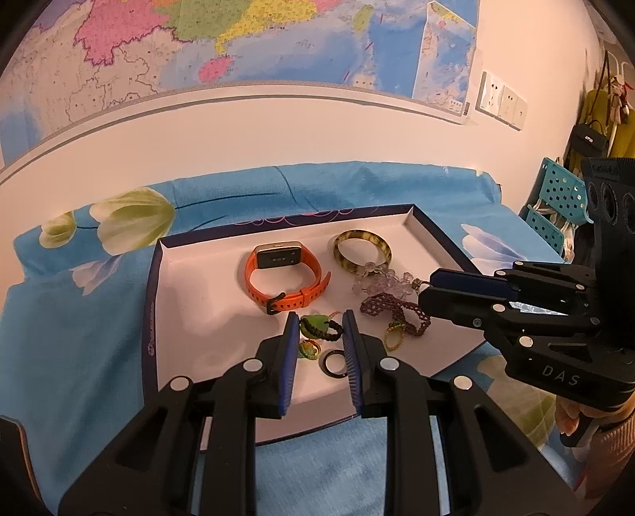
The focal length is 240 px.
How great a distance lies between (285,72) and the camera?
223 millimetres

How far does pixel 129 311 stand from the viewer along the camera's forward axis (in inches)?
6.55

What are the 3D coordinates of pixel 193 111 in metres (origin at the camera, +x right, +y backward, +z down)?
(-0.142, -0.214, -0.164)

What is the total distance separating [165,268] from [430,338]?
9.89 inches

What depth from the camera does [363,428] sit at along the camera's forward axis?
132 mm

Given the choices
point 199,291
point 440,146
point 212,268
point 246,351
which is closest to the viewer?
point 246,351

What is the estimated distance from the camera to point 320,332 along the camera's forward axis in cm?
12.0

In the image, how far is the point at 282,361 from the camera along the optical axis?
0.278 feet

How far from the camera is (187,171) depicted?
0.844 feet

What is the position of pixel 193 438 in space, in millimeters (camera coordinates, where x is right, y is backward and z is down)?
(-39, -52, 57)

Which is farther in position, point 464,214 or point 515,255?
point 464,214

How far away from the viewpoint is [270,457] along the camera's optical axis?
0.112 meters

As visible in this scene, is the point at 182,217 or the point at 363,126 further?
the point at 363,126

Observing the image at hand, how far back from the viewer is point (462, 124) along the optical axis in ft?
1.180

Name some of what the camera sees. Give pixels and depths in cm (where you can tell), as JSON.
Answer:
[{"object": "blue flowered cloth", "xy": [79, 337]}, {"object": "purple beaded bracelet", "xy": [397, 310]}, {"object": "mottled brown bangle", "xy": [361, 235]}, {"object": "orange watch", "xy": [286, 278], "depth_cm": 22.0}, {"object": "black cord", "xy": [310, 328]}, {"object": "large coloured map", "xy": [199, 40]}]

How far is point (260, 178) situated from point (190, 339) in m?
0.206

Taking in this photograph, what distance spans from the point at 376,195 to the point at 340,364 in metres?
0.273

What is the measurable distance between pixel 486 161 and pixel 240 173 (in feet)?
1.795
